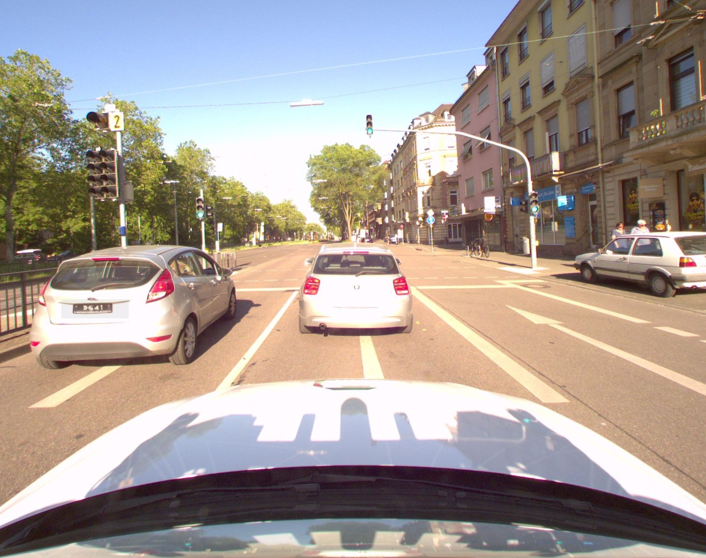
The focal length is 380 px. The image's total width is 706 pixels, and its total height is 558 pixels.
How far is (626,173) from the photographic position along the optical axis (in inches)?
586

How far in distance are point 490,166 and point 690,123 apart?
17.0m

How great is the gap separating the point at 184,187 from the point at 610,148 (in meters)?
57.3

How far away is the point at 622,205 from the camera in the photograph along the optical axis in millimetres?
15473

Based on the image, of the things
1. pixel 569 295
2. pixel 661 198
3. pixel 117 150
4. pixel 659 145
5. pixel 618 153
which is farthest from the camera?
pixel 618 153

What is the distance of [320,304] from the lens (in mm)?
5481

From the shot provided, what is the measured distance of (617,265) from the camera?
1009 cm

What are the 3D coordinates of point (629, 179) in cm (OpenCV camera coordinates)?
(1098, -393, 1506)

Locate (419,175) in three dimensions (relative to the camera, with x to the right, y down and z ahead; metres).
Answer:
(8.94, -13.93, 50.14)

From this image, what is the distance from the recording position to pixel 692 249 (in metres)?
8.74

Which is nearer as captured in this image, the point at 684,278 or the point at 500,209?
the point at 684,278

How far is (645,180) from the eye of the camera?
13316 millimetres

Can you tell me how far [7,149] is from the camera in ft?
93.4

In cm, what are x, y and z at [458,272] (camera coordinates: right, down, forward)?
(412, -30, 1509)

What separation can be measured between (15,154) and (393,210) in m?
61.1

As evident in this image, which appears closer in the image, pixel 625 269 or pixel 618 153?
pixel 625 269

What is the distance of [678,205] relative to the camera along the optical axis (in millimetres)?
13092

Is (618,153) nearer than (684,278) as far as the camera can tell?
No

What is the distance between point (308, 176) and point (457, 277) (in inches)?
2273

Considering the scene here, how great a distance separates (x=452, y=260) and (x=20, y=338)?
758 inches

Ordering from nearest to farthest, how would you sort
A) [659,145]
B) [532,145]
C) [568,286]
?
[568,286] < [659,145] < [532,145]

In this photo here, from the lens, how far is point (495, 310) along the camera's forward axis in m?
7.74

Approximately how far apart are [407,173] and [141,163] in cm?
3802
